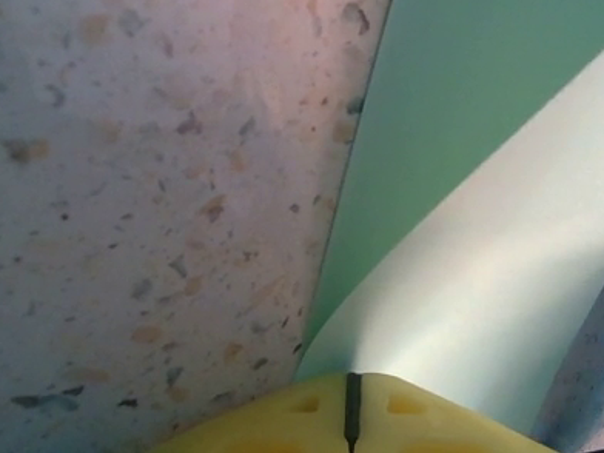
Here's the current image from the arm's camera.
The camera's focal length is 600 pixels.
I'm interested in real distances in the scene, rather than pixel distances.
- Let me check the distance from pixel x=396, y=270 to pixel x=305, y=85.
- about 3.7 cm
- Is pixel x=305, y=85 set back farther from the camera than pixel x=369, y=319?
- no
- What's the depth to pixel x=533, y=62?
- about 9.1 cm
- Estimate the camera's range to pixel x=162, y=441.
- about 7.6 cm
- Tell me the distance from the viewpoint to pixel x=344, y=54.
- about 6.7 cm
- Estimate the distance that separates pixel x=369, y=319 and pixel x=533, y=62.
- about 4.8 cm
